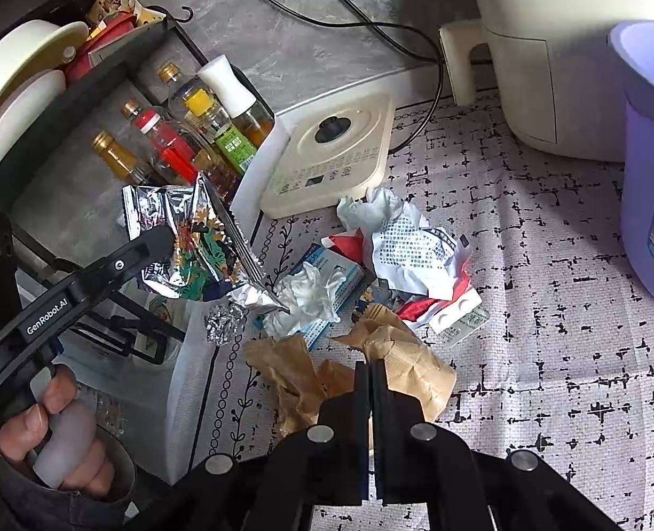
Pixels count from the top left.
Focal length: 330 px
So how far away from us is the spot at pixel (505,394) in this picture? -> 18 cm.
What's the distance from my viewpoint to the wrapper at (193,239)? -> 18 cm.
